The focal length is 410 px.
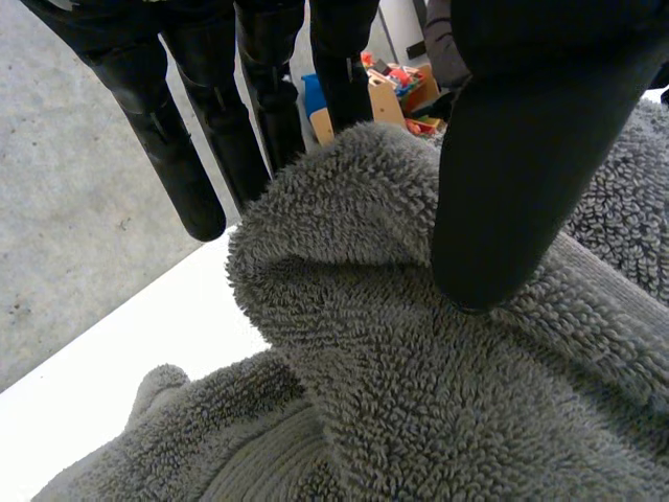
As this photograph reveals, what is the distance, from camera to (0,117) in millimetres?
547

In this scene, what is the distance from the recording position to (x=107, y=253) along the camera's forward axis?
640mm

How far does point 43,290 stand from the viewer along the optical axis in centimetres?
54.9

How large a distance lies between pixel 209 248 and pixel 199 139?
0.865ft

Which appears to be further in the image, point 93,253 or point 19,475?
point 93,253

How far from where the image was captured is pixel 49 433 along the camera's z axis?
1.123 ft

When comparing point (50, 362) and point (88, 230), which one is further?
point (88, 230)

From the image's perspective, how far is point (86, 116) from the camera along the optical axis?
65.5 cm

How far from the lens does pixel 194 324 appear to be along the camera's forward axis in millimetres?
444

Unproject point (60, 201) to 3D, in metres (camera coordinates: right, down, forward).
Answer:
(-0.401, -0.078, 0.593)

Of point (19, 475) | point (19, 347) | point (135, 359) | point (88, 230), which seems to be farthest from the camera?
point (88, 230)

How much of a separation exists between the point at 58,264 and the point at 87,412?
31.0 cm

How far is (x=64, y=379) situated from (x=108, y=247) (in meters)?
0.25

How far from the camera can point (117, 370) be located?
0.41 m

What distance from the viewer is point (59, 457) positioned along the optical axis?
30.1 cm

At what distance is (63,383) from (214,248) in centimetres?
35.1

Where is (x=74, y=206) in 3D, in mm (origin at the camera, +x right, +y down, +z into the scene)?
(-392, -72, 611)

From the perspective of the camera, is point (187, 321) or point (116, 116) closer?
point (187, 321)

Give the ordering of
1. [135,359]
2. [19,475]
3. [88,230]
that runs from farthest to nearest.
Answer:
[88,230] > [135,359] > [19,475]

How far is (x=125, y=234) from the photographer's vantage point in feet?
2.22

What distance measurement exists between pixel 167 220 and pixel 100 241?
141mm

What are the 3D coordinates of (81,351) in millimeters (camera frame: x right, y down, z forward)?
(-320, 123, 511)

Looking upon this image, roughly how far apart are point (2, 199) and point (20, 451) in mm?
352
